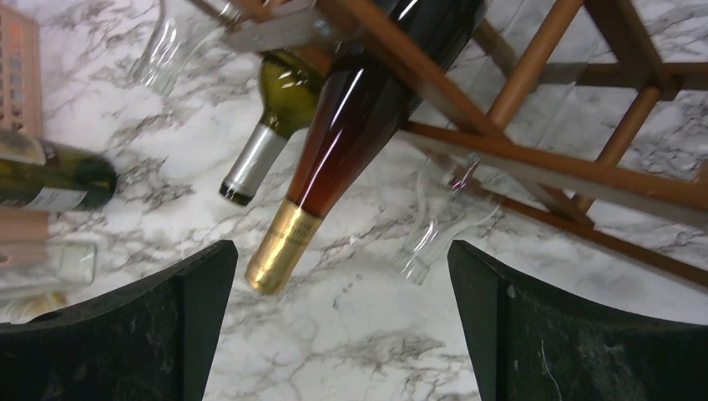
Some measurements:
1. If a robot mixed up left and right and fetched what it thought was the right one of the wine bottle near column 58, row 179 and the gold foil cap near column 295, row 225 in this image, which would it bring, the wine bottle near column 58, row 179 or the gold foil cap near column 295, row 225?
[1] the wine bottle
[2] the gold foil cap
[1]
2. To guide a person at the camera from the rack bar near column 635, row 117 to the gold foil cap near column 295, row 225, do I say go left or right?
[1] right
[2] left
[2]
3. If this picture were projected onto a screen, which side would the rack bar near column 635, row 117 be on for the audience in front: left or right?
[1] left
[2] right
[2]
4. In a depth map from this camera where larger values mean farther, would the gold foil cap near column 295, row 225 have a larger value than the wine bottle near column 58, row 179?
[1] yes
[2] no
[2]
